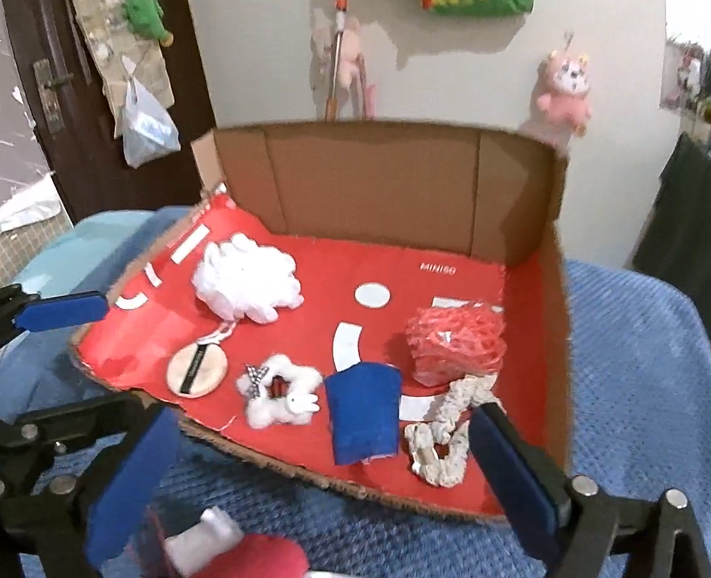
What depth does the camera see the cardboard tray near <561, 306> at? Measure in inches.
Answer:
8.8 in
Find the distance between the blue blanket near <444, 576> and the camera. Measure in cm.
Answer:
16.5 cm
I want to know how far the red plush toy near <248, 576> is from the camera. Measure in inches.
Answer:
5.9 in
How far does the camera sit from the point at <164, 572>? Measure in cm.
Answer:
15.3 cm
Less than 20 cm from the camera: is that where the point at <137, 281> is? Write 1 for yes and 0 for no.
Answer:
0
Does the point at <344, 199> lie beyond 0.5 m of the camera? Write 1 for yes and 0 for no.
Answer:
0
